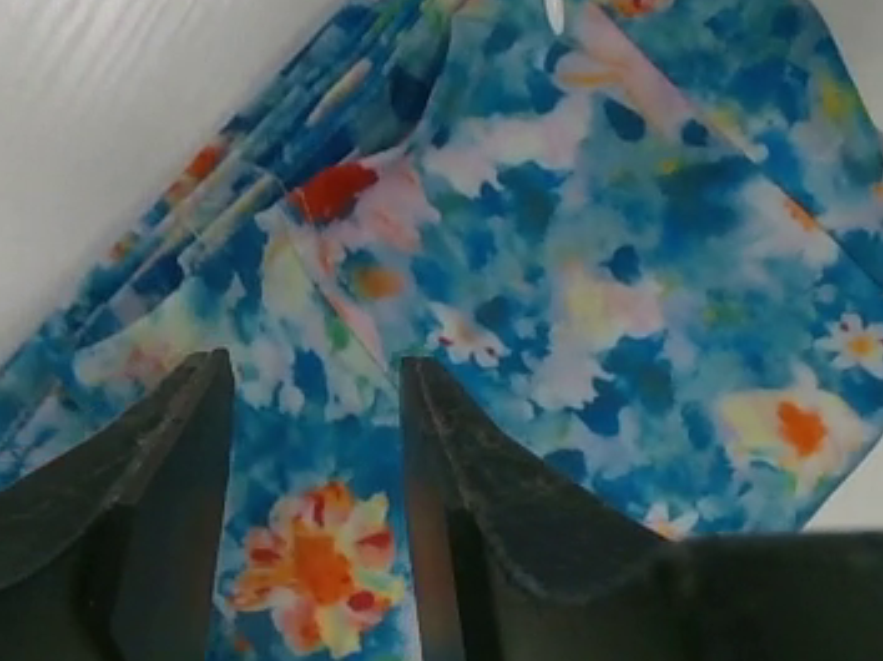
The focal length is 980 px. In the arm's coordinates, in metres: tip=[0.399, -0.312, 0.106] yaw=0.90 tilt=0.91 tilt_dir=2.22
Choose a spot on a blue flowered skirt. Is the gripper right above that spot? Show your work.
Blue flowered skirt: pixel (579, 165)
Spot straight below the gripper: (248, 343)
Gap right in the image ≈ 0.082 m
Gap up in the image ≈ 0.038 m
Image right, in the arm's axes = (cos(yaw), sin(yaw)) = (cos(0.90), sin(0.90)) = (0.622, 0.783)
Image up, in the arm's axes = (-sin(yaw), cos(yaw)) = (-0.783, 0.622)
Move = gap right × image right + gap up × image up = 0.082 × (0.622, 0.783) + 0.038 × (-0.783, 0.622) = (0.021, 0.088) m
Goal = tip + move = (0.399, -0.312) + (0.021, 0.088) = (0.420, -0.224) m
Length of the move = √(0.021² + 0.088²) = 0.090 m
Lined up (within 0.02 m)? 0.090 ≥ 0.02, so no
